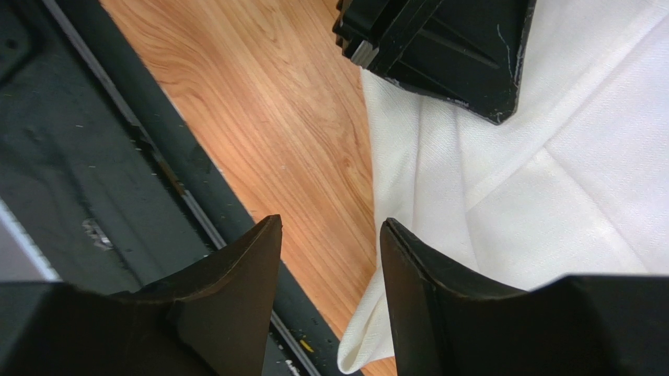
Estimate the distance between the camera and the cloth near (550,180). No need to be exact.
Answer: 19 cm
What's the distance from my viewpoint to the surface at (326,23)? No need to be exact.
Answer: 20 cm
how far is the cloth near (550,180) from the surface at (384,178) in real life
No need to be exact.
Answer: 10 cm
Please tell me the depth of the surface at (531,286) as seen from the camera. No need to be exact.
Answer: 21 cm
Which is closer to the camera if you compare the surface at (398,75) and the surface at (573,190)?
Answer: the surface at (398,75)
